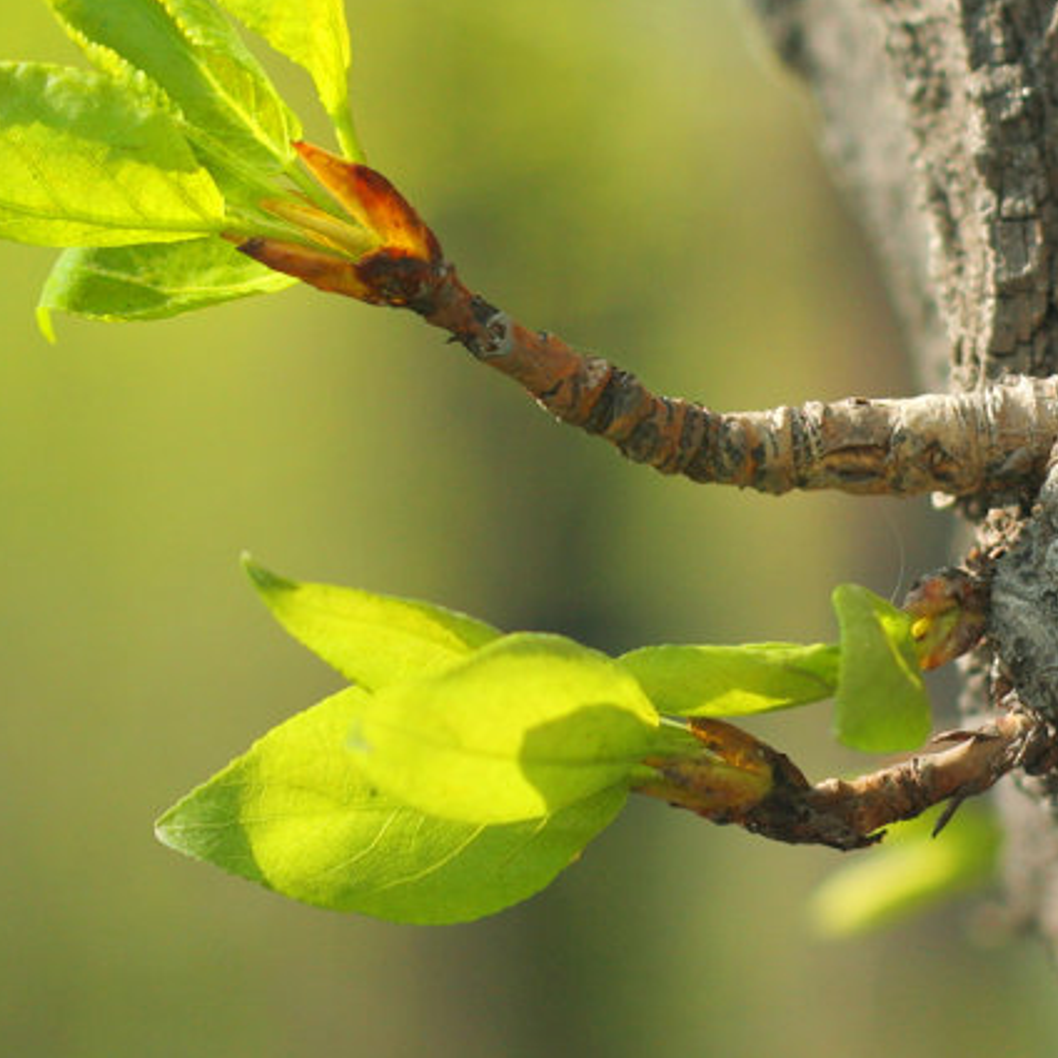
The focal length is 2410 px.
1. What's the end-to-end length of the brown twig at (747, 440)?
5.3 cm.
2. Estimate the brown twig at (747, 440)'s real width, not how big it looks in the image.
0.5 cm.
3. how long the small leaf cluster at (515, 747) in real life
5.5 cm.
